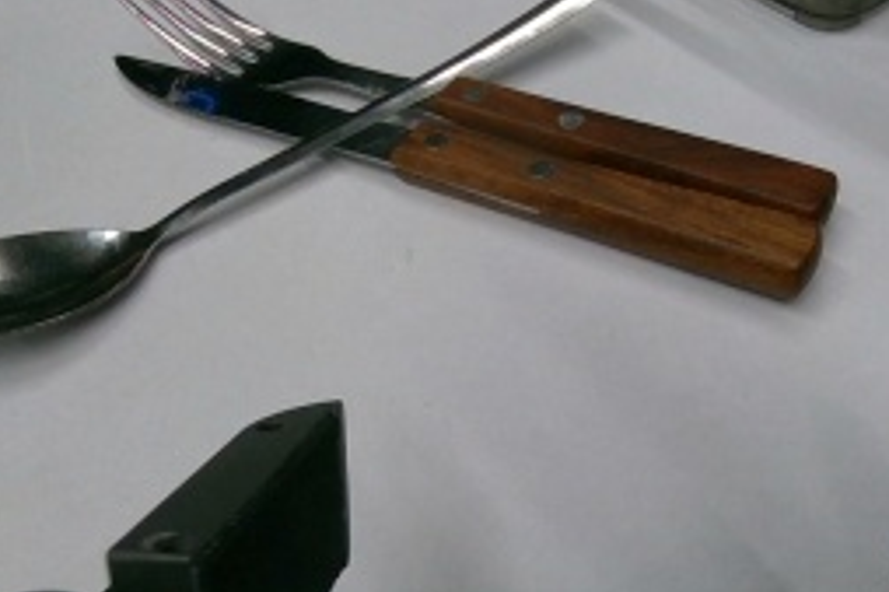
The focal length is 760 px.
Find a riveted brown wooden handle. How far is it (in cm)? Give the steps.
Location: (568, 131)
Edge pixels: (434, 96), (834, 198)
Span in pixels = √((834 - 434)² + (198 - 96)²) = 413 px
Real span ≈ 9.7 cm
Depth = focal length × real span / span in pixels = 760 × 9.7 / 413 = 17.8 cm
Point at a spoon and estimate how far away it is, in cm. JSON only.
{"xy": [1, 285], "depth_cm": 15.9}
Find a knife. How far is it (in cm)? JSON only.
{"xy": [747, 243], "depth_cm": 14.9}
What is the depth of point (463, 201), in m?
0.176
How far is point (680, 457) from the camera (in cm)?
13.3
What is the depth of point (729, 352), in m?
0.145
